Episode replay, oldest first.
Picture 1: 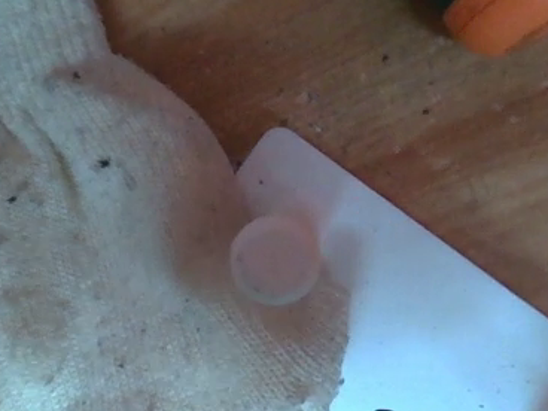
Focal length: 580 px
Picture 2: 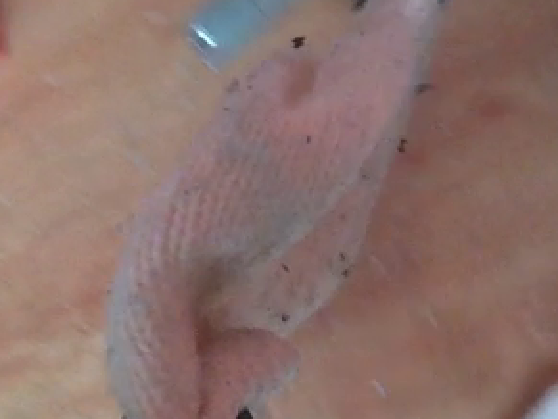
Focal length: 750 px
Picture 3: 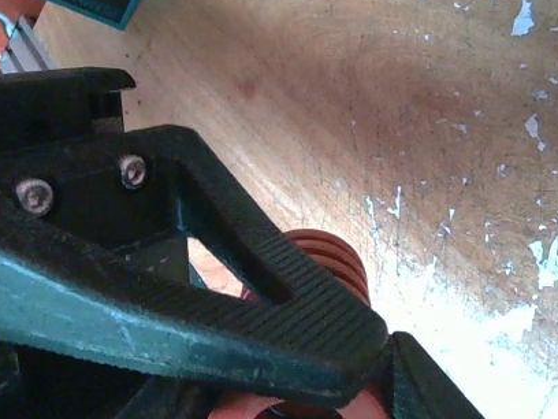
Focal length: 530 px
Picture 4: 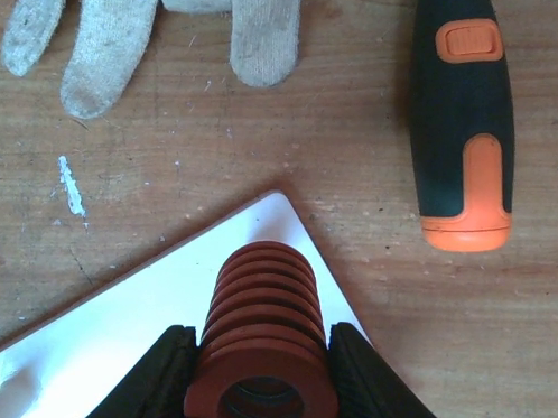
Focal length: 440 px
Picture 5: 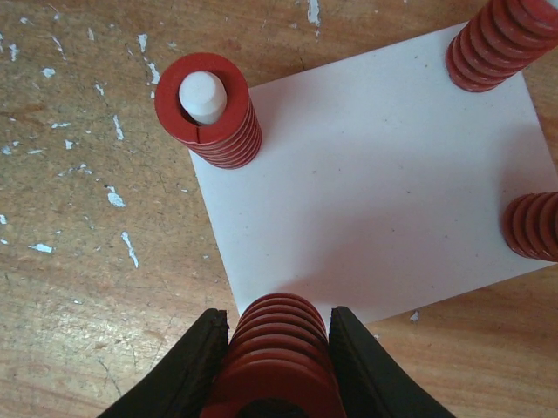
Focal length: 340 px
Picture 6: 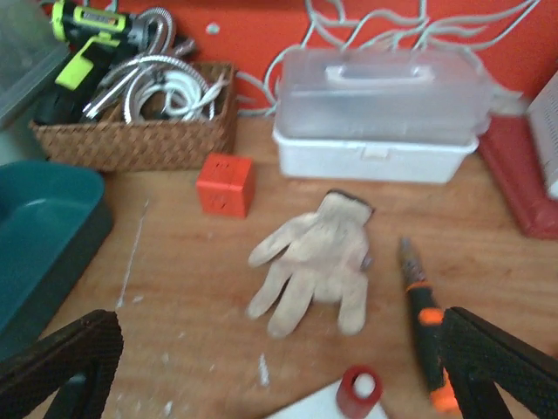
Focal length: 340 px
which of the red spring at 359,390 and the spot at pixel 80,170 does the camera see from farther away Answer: The spot at pixel 80,170.
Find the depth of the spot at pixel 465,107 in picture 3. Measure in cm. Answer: Approx. 24.9 centimeters.
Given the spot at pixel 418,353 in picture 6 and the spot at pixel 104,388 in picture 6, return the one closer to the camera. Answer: The spot at pixel 104,388 in picture 6.
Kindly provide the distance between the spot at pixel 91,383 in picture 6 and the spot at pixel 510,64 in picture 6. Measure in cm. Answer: Approx. 66.6 centimeters.
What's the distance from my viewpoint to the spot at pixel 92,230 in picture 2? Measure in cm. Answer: Approx. 27.1 centimeters.
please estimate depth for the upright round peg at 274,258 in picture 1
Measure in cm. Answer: Approx. 12.3 centimeters.
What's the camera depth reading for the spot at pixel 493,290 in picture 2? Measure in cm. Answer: Approx. 22.7 centimeters.
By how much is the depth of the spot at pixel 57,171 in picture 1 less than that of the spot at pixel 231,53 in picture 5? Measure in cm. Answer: 2.7 centimeters.
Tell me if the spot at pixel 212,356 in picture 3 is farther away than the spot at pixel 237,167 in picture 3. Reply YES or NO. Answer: NO.
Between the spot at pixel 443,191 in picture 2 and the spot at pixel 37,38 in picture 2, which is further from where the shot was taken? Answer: The spot at pixel 37,38 in picture 2.
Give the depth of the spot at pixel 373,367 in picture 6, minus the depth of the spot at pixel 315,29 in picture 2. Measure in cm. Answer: 6.7 centimeters.
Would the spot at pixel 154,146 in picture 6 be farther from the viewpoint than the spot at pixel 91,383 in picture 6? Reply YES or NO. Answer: YES.
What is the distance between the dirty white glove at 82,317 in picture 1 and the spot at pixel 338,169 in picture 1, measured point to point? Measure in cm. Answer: Approx. 7.4 centimeters.
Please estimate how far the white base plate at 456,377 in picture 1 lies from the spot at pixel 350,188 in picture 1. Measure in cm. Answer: Approx. 5.2 centimeters.
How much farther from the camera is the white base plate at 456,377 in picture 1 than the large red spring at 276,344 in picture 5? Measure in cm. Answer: 6.5 centimeters.
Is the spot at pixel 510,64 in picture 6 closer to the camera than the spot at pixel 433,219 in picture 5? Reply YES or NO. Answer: NO.
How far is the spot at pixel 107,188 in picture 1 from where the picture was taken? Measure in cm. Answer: Approx. 13.7 centimeters.
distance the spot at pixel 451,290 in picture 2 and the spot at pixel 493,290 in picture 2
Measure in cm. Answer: Approx. 1.2 centimeters.
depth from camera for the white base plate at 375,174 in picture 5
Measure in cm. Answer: Approx. 15.5 centimeters.
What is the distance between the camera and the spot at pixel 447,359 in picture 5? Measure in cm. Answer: Approx. 16.7 centimeters.
